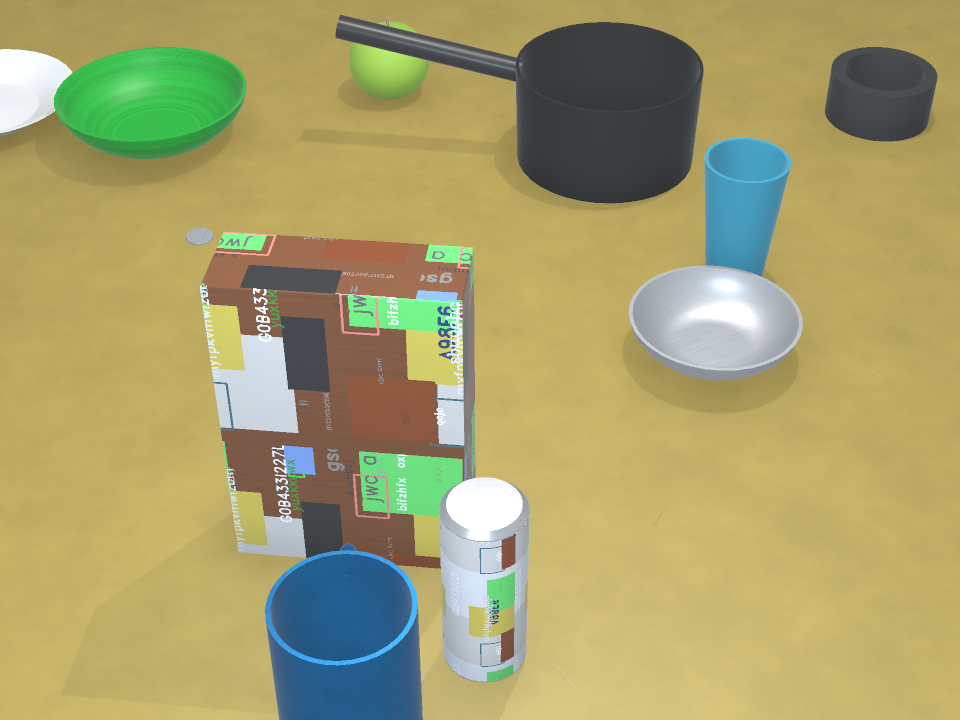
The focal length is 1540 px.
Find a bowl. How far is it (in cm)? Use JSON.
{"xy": [151, 101], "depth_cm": 152.4}
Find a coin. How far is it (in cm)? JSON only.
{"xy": [199, 236], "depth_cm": 135.0}
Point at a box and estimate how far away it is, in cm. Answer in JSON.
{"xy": [342, 390], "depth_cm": 95.3}
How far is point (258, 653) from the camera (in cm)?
98.8
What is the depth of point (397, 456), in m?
0.982
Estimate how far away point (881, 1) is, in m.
1.705
